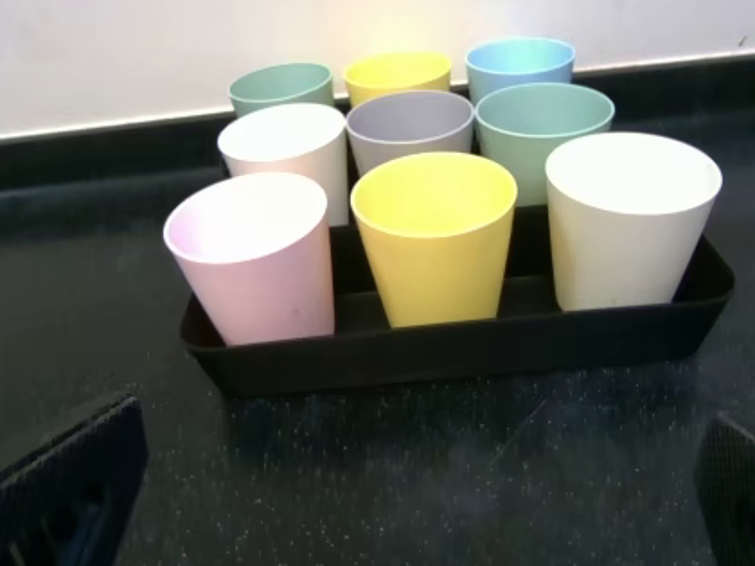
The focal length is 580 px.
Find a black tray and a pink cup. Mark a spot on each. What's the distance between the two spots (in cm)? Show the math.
Black tray: at (540, 338), depth ≈ 26.9 cm
Pink cup: at (245, 230), depth ≈ 28.9 cm
Offset across the image ≈ 15.0 cm
Depth offset = 28.9 - 26.9 = 2.0 cm
Straight-line distance = √(offset across the image² + depth offset²) = √(15.0² + 2.0²) = 15.1 cm
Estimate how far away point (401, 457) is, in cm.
25.6
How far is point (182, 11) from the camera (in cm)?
44.9
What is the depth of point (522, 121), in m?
0.37
